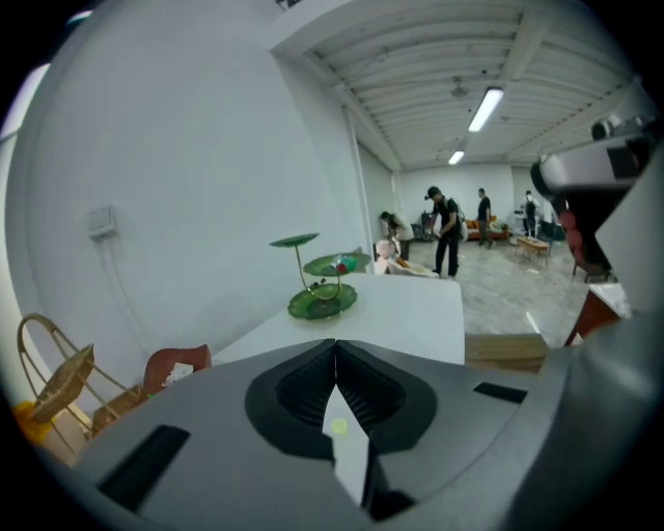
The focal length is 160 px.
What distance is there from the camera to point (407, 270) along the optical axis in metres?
2.201

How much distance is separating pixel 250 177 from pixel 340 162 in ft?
3.379

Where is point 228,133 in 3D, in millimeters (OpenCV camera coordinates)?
(-458, -559, 478)

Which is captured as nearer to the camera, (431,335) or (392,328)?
(431,335)

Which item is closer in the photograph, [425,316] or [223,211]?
[425,316]

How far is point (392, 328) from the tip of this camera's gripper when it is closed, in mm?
354

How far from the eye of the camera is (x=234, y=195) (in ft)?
1.809

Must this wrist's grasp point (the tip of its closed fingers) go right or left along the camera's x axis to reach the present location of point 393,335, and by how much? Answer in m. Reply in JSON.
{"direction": "right", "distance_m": 0.146}

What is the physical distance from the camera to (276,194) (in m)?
0.736

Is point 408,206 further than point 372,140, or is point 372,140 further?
point 408,206

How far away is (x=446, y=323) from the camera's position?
1.195 ft

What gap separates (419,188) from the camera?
468.6 cm

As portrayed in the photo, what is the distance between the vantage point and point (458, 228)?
88.33 inches

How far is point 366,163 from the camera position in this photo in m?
2.598

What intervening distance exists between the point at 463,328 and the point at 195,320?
2.746ft

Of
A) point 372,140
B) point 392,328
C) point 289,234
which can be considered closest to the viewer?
point 392,328

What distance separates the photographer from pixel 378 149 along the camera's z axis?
2876 millimetres

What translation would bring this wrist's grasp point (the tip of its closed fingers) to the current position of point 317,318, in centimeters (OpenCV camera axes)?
(-6.3, 12.5, 36.7)

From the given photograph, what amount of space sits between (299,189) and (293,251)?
0.384 metres

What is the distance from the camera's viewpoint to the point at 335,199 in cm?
124.9

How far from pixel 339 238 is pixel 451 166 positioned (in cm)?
557.4

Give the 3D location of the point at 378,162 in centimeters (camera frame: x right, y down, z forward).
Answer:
(104.0, -244.8, 334.5)

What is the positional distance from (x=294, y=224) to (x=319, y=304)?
503 mm

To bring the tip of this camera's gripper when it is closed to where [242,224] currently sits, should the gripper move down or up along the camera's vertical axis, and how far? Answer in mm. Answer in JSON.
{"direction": "up", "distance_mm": 215}

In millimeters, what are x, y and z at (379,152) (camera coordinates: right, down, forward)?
(994, -2497, 3049)

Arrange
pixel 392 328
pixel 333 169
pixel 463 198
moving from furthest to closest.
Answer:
pixel 463 198 > pixel 333 169 > pixel 392 328

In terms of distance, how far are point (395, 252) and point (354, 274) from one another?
2.734 m
